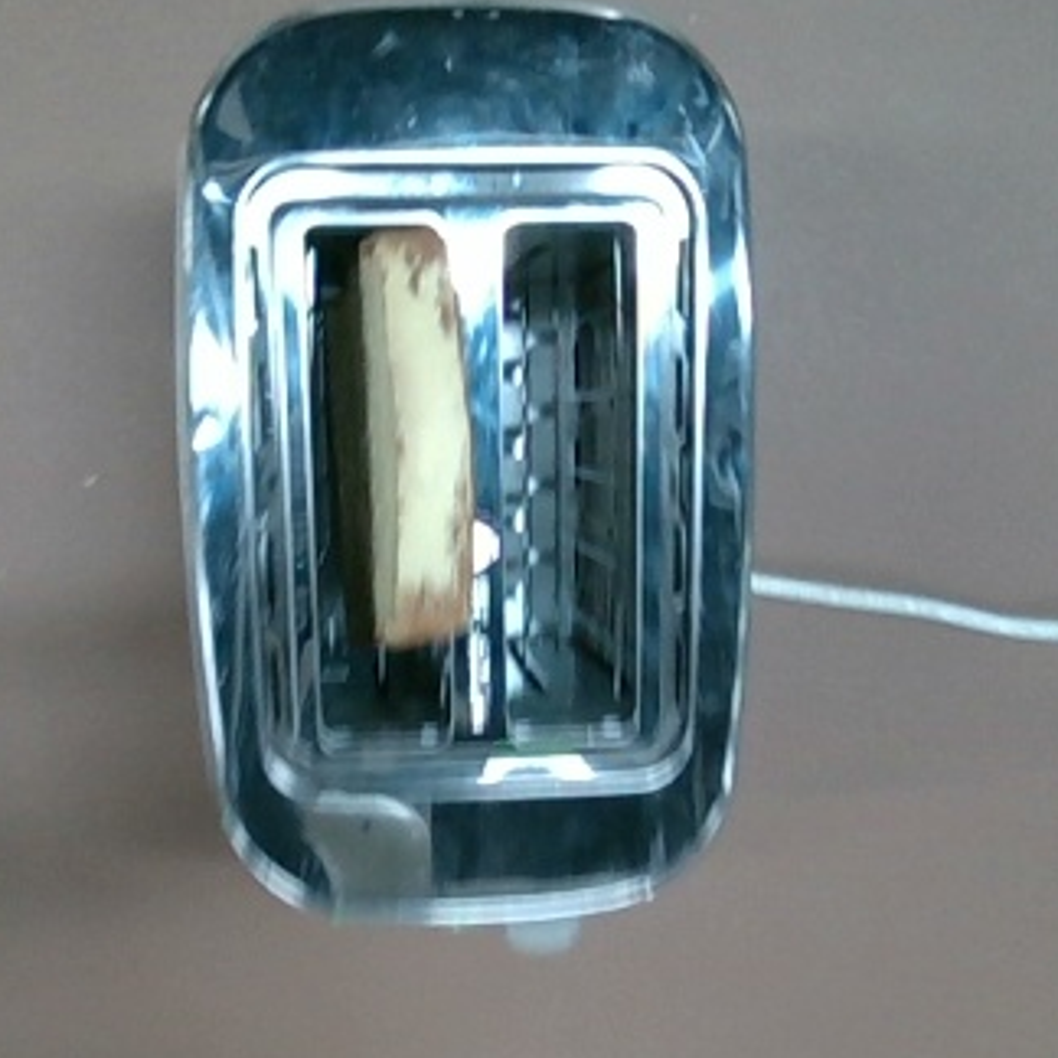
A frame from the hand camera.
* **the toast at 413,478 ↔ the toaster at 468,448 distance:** 0.015 metres
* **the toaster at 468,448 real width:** 0.152 metres
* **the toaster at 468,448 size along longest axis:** 0.246 metres
